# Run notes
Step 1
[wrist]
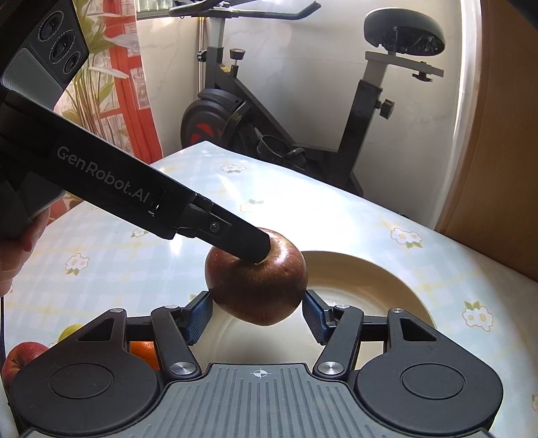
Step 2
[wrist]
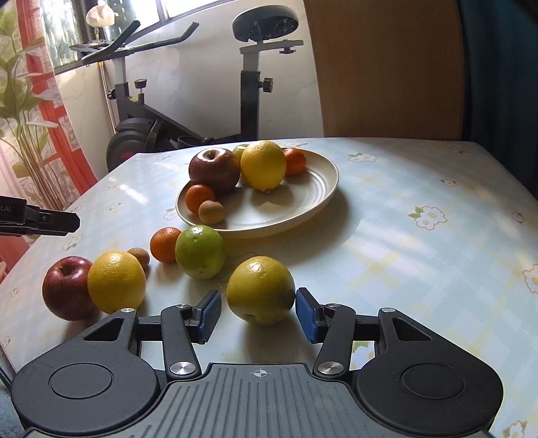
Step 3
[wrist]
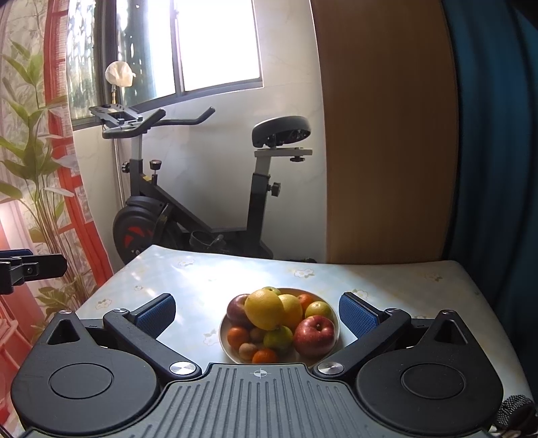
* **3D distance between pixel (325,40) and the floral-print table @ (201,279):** 0.596 meters
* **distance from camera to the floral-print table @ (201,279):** 0.574 meters
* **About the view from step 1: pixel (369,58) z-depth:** 0.454 meters
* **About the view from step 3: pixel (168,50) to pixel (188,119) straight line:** 0.543 meters
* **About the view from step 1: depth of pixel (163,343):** 0.069 meters
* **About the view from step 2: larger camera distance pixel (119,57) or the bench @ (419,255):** pixel (119,57)
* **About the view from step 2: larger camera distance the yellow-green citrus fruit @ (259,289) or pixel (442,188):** pixel (442,188)
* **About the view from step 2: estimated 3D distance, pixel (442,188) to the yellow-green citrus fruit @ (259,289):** 0.280 meters
